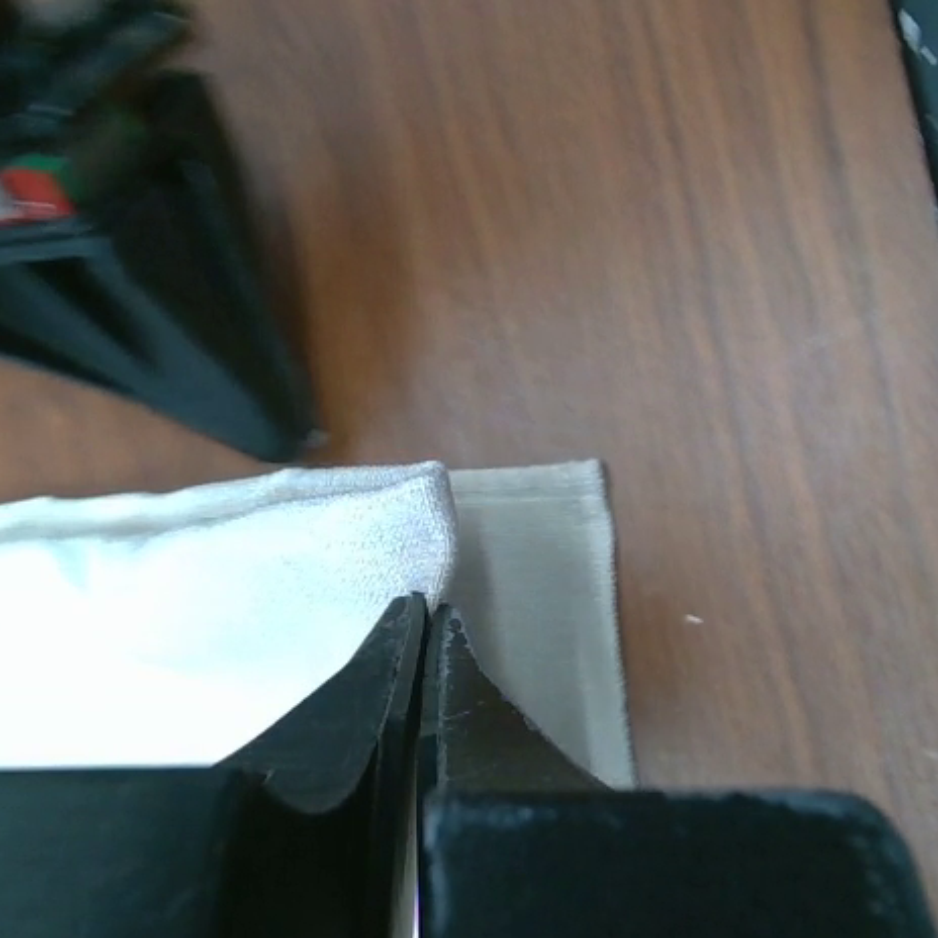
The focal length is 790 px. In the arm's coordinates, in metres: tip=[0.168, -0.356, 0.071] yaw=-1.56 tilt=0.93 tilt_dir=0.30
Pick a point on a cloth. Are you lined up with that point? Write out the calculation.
Cloth: at (118, 627)
Where the gripper would land if it went straight down: (519, 595)
Offset right in the image: about -0.110 m
Offset up in the image: about -0.011 m
Image right, in the arm's axes = (cos(yaw), sin(yaw)) = (cos(-1.56), sin(-1.56)) = (0.011, -1.000)
Image up, in the arm's axes = (-sin(yaw), cos(yaw)) = (1.000, 0.011)
Move = offset right * image right + offset up * image up = -0.110 * (0.011, -1.000) + (-0.011) * (1.000, 0.011) = (-0.012, 0.110) m
Goal = tip + move = (0.168, -0.356) + (-0.012, 0.110) = (0.156, -0.246) m
Length of the move = sqrt((-0.012)^2 + 0.110^2) = 0.111 m
Lined up (within 0.02 m)? 0.111 >= 0.02, so no
